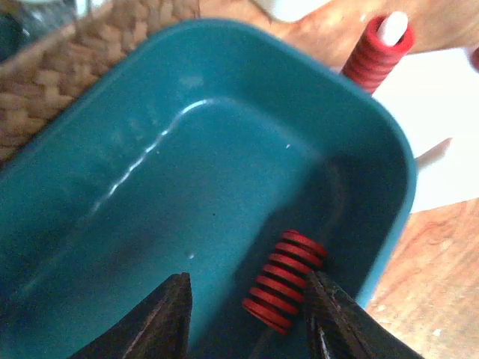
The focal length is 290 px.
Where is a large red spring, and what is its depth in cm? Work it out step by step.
Pixel: (284, 280)
Edge pixels: (262, 321), (311, 238)
Span in the image = √((311 - 262)² + (321 - 238)²) = 96 px
Real span ≈ 5.3 cm
Depth = focal length · real span / span in the image = 290 · 5.3 / 96 = 16.0 cm
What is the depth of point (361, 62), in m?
0.19
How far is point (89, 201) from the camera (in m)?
0.18
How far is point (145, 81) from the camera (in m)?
0.17
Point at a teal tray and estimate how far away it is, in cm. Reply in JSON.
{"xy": [225, 149], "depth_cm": 20.8}
